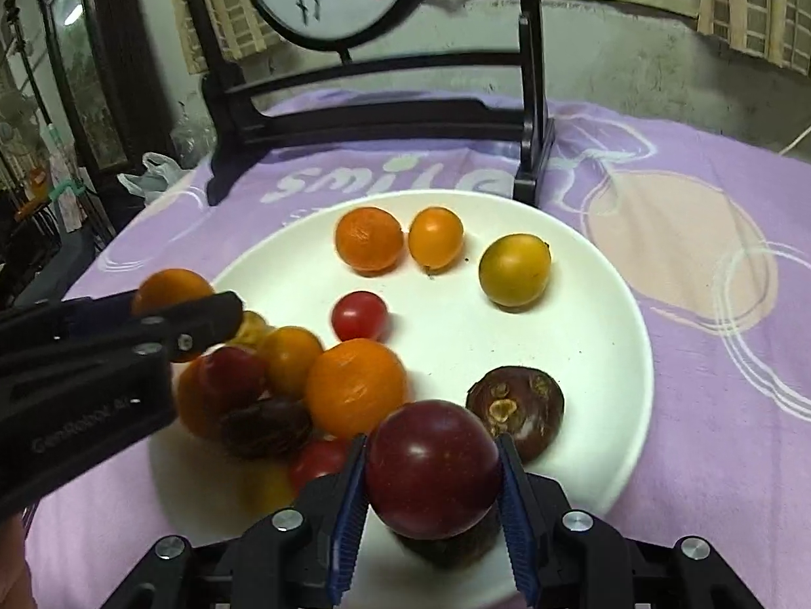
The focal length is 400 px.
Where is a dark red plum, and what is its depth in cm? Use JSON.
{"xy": [432, 470], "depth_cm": 9.1}
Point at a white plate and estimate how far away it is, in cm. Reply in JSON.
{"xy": [602, 315], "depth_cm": 19.0}
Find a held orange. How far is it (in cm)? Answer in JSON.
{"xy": [173, 289], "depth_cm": 12.8}
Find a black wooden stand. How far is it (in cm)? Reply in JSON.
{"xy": [366, 122], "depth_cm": 34.7}
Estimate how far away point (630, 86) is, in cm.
69.6
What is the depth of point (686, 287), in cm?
21.4
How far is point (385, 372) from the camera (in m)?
0.163
